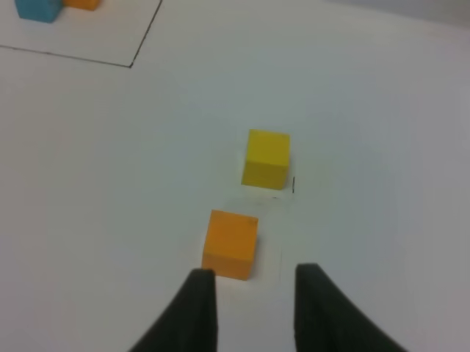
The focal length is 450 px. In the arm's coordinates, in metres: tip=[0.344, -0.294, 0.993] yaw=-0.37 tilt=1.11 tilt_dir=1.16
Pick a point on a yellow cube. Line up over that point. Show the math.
Yellow cube: at (266, 157)
Where the gripper would land: below the image
Offset right in the image ~ 0.050 m
Offset up in the image ~ 0.225 m
Image right, in the arm's axes = (cos(yaw), sin(yaw)) = (cos(-0.37), sin(-0.37)) = (0.932, -0.362)
Image up, in the arm's axes = (-sin(yaw), cos(yaw)) = (0.362, 0.932)
Move = offset right * image right + offset up * image up = 0.050 * (0.932, -0.362) + 0.225 * (0.362, 0.932) = (0.128, 0.192) m
Target = tip + move = (0.344, -0.294) + (0.128, 0.192) = (0.472, -0.102) m
Distance to move = sqrt(0.128**2 + 0.192**2) = 0.231 m
Already lined up (within 0.02 m)? 0.231 >= 0.02, so no
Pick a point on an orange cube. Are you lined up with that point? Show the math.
Orange cube: at (231, 244)
Where the gripper would land: below the image
Offset right in the image ~ 0.017 m
Offset up in the image ~ 0.134 m
Image right, in the arm's axes = (cos(yaw), sin(yaw)) = (cos(-0.37), sin(-0.37)) = (0.932, -0.362)
Image up, in the arm's axes = (-sin(yaw), cos(yaw)) = (0.362, 0.932)
Move = offset right * image right + offset up * image up = 0.017 * (0.932, -0.362) + 0.134 * (0.362, 0.932) = (0.064, 0.119) m
Target = tip + move = (0.344, -0.294) + (0.064, 0.119) = (0.408, -0.175) m
Distance to move = sqrt(0.064**2 + 0.119**2) = 0.135 m
Lined up (within 0.02 m)? 0.135 >= 0.02, so no
